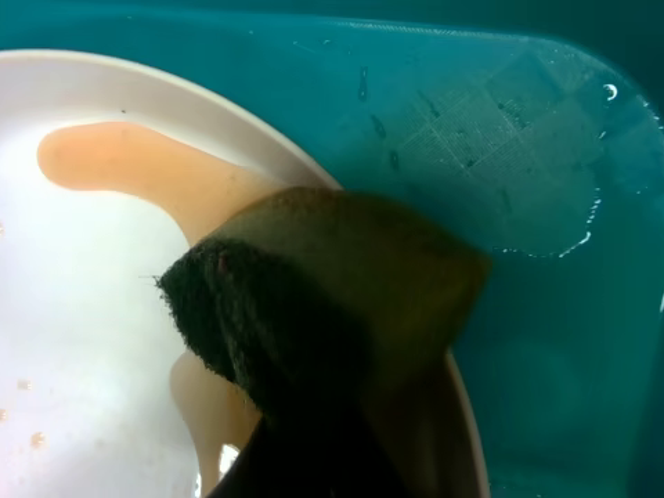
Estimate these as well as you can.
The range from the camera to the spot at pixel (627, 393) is 3.7 inches.
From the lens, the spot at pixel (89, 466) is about 4.3 inches away.
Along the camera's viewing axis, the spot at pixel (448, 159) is 3.8 inches out.
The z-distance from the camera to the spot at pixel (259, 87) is 4.0 inches.
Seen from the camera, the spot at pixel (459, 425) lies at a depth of 3.4 inches.
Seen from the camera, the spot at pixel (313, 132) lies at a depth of 3.9 inches.
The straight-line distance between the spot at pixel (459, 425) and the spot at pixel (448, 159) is 2.1 inches.
